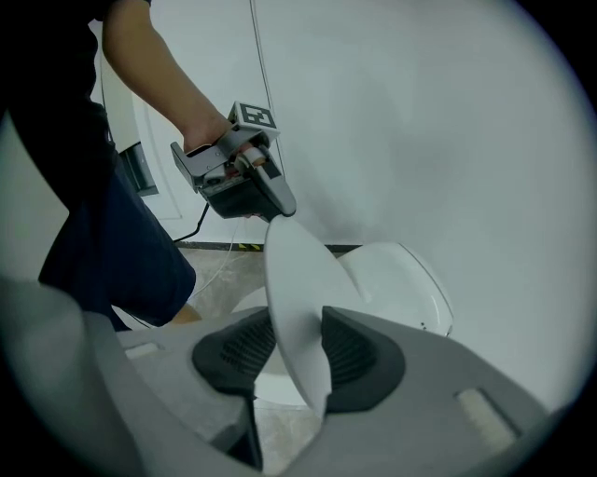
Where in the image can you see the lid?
(298, 279)

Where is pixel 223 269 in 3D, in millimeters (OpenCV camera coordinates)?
(-576, 244, 982)

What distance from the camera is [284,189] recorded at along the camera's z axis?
189 millimetres

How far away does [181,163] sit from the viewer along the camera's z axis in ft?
0.419

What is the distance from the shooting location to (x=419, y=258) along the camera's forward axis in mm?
312

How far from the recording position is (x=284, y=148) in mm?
647

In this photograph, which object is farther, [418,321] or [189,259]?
[189,259]

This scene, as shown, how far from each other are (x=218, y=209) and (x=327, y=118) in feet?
2.226

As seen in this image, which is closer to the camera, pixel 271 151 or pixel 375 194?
pixel 271 151

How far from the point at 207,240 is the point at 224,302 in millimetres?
545

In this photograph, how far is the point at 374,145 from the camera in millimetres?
622

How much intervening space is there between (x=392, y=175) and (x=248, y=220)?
0.972 metres

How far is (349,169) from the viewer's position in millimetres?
720

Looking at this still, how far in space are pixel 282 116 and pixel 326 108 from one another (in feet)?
0.697

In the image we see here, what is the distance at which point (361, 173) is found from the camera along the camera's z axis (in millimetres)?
736

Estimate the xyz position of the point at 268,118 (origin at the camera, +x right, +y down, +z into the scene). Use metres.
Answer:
(-0.047, -0.180, 0.174)

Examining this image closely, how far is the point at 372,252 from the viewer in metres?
0.421
